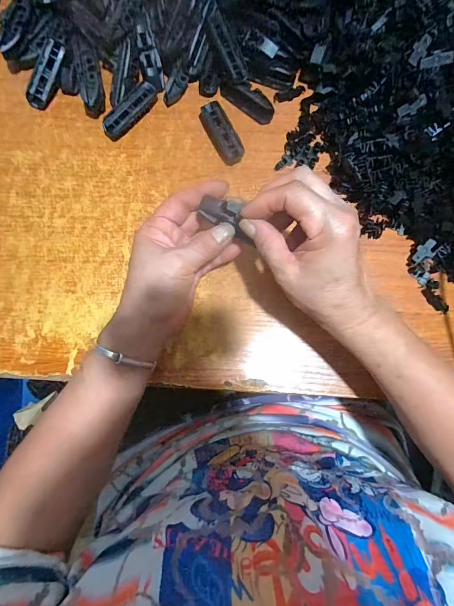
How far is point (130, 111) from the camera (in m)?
0.373
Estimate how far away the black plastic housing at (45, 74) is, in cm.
38.0
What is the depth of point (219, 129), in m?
0.368
